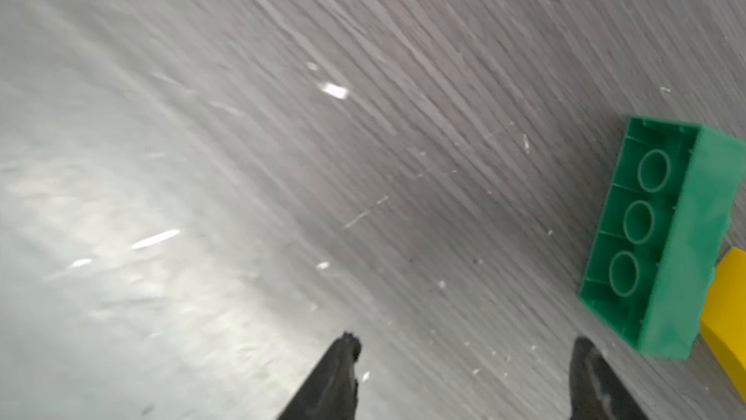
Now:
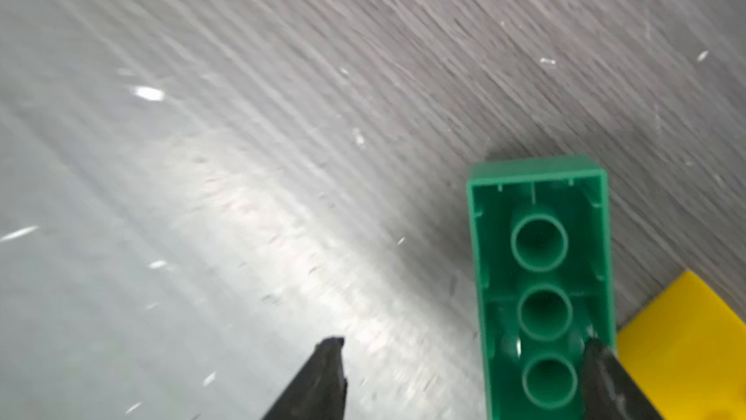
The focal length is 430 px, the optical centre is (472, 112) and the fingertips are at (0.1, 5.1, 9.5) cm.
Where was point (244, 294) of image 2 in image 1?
[410, 289]
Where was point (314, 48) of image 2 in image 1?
[497, 62]
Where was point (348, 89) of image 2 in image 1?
[522, 101]
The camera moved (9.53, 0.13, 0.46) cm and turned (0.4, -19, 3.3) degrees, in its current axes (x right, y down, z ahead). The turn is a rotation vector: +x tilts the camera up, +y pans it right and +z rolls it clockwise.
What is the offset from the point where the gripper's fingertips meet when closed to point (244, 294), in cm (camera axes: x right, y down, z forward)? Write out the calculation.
Match in image 1: (410, 289)
Lens distortion: small
Without the rotation = (410, 289) rotated by (-0.4, 19, -3.3) degrees = (565, 294)
Disparity in x = 565 - 244 = 321 px
Pixels from centre = 565 - 472 = 93 px
Depth = (focal length * move right - pixels from centre * move ahead) / disparity = (430 * 9.53 - 93 * 0.46) / 321 = (4097.9 - 42.78) / 321 = 4055.12 / 321 = 12.6 cm
Right of the camera ≈ -6.7 cm
Down from the camera ≈ 5.0 cm
From the fingertips = (right, down, depth) - fingertips = (-6.7, 5.0, 12.6) - (0.1, 5.1, 9.5) = (-6.8, -0.1, 3.1) cm
Between the fingers? no
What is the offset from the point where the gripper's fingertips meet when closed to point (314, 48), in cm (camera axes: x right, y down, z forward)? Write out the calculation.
Match in image 1: (497, 62)
Lens distortion: small
Without the rotation = (497, 62) rotated by (-0.4, 19, -3.3) degrees = (645, 55)
Disparity in x = 645 - 314 = 331 px
Pixels from centre = 645 - 472 = 173 px
Depth = (focal length * move right - pixels from centre * move ahead) / disparity = (430 * 9.53 - 173 * 0.46) / 331 = (4097.9 - 79.58) / 331 = 4018.32 / 331 = 12.1 cm
Right of the camera = (x - centre x) * depth / focal length = (314 - 472) * 12.1 / 430 = -4.4 cm
Down from the camera = (y - centre y) * depth / focal length = (48 - 112) * 12.1 / 430 = -1.8 cm
From the fingertips = (right, down, depth) - fingertips = (-4.4, -1.8, 12.1) - (0.1, 5.1, 9.5) = (-4.5, -6.9, 2.6) cm
Between the fingers? no
